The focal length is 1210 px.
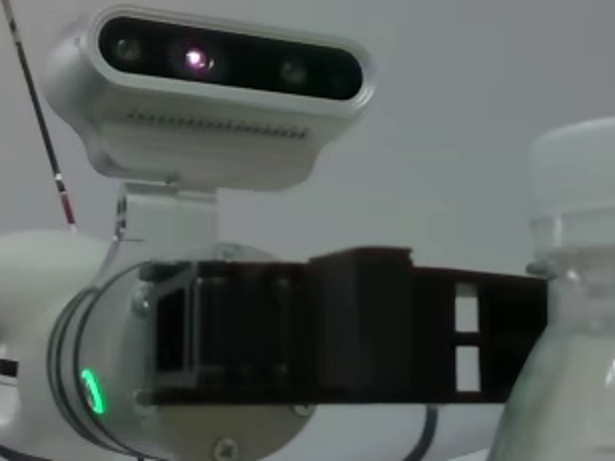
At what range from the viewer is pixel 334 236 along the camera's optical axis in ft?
2.562

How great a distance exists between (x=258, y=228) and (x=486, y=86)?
0.177 metres

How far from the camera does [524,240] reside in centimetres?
81.1

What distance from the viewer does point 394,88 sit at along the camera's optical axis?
30.59 inches

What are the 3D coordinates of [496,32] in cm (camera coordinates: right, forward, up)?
(12.3, 78.9, 12.9)

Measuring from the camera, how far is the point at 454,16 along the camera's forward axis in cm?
78.1

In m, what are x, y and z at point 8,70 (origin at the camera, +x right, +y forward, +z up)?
(-0.177, 0.729, 0.095)

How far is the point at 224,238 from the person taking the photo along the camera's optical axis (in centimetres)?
76.7

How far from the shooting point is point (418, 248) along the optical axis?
794 millimetres

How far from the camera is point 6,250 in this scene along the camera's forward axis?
0.396 m

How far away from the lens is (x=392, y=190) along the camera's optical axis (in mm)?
785

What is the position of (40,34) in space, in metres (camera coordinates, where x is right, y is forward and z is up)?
(-0.158, 0.728, 0.116)

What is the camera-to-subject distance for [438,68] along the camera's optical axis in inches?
30.79
